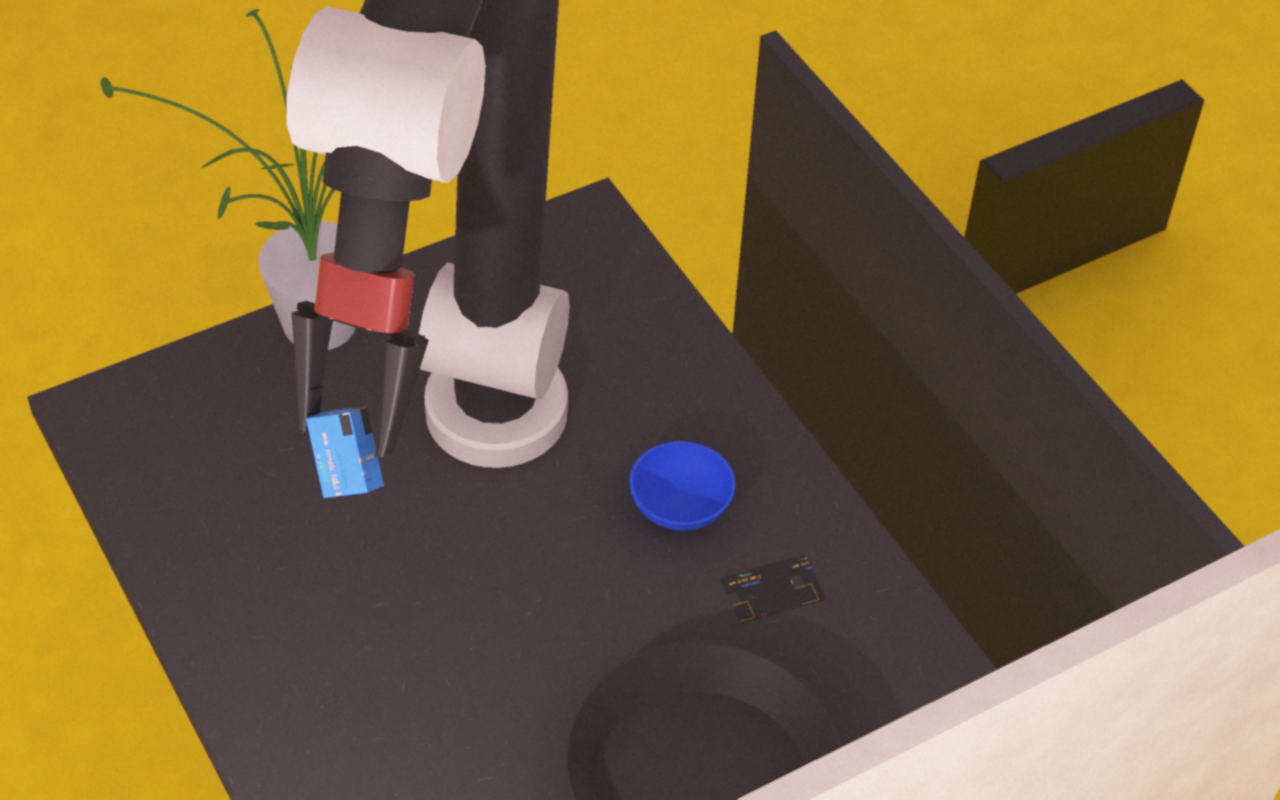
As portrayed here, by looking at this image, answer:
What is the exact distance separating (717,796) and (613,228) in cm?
69.4

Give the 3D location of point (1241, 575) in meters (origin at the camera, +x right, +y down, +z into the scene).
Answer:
(0.370, 0.108, 1.375)

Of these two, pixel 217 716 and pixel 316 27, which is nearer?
pixel 316 27

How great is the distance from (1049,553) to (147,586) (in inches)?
35.23

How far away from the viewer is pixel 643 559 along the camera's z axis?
210.2 centimetres

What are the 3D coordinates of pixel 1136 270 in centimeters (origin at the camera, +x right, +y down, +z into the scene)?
(75.3, -19.6, 339.3)

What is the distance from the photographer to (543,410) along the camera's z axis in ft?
7.12

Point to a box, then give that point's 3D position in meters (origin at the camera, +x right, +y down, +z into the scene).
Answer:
(345, 451), at (-0.226, 0.039, 1.713)

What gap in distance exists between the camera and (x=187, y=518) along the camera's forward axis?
2.12 meters

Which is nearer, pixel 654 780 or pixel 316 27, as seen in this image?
pixel 316 27

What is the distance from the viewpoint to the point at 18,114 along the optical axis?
3.54 meters

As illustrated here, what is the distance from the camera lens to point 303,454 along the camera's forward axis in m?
2.17

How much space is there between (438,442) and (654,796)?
43.8cm

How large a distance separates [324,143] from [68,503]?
61.22 inches

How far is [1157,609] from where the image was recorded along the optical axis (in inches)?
53.41

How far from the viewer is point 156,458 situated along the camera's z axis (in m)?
2.16

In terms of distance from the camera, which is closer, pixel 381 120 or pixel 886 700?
pixel 381 120

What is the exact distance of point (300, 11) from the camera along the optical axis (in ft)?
12.19
